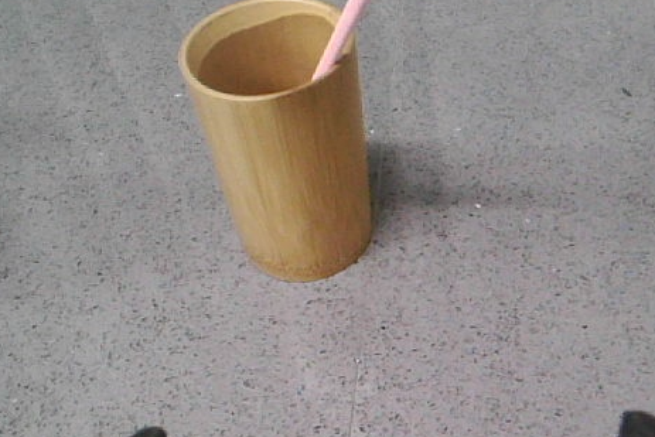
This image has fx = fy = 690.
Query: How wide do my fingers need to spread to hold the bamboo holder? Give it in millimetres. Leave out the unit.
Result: 75
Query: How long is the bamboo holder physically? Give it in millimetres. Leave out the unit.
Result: 147
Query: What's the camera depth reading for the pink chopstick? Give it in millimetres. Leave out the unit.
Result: 303
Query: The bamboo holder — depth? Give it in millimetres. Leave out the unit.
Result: 312
